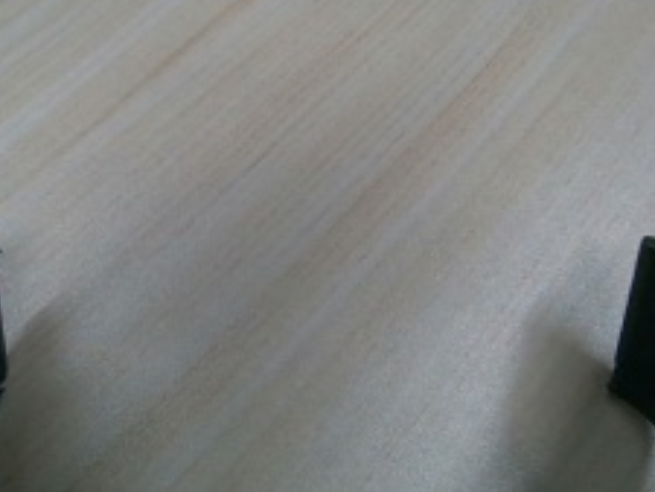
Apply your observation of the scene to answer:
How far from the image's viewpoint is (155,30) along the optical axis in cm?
13.0

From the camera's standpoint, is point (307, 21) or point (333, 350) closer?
point (333, 350)

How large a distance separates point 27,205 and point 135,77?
34 millimetres

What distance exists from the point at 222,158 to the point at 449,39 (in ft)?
0.18

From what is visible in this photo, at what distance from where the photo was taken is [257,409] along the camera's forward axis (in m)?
0.10

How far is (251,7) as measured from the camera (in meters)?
0.14

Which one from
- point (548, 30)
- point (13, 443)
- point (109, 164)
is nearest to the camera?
point (13, 443)

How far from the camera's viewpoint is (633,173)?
12.7 cm

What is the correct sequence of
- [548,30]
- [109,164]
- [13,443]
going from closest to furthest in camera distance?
[13,443]
[109,164]
[548,30]

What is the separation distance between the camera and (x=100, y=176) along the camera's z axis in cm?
11.5

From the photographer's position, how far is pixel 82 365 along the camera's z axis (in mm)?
101

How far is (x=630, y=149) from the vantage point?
129mm

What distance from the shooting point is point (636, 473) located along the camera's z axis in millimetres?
105

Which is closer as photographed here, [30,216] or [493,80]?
[30,216]

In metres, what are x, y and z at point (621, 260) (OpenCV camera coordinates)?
(0.052, 0.002, 0.119)

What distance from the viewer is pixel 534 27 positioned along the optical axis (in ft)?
0.46

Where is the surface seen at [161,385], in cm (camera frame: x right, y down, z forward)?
(-2.7, 2.3, 10.1)

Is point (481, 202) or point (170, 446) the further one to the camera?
point (481, 202)

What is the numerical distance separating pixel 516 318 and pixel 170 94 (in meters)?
0.08

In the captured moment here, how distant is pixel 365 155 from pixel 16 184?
0.07 metres

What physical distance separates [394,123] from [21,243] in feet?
0.24

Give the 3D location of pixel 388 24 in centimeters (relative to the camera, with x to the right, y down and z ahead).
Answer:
(1.3, -4.8, 13.7)
